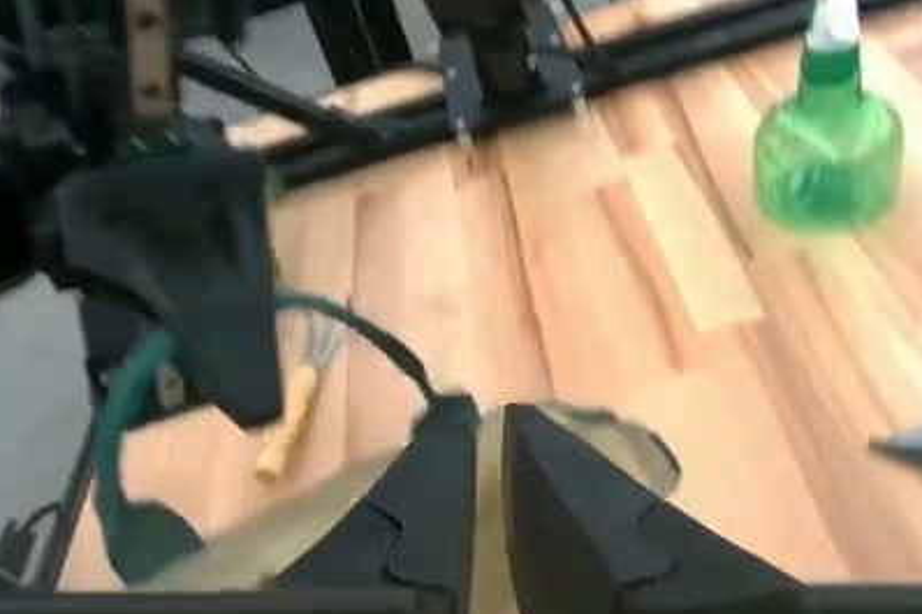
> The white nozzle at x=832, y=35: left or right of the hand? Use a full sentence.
Relative to the end effector, the white nozzle at x=832, y=35 falls on the right.
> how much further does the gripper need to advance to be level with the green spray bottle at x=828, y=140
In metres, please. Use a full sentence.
Moving straight along its axis, the tool tip reaches the level of the green spray bottle at x=828, y=140 after 0.372 metres.
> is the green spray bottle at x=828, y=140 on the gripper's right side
yes
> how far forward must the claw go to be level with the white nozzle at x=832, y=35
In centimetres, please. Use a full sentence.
The axial distance from the jaws to the white nozzle at x=832, y=35 is 36.0 centimetres.
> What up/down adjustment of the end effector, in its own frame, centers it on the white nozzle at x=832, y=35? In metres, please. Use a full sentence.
The TCP, moving up or down in the gripper's frame to center on the white nozzle at x=832, y=35, needs to go 0.052 metres up.
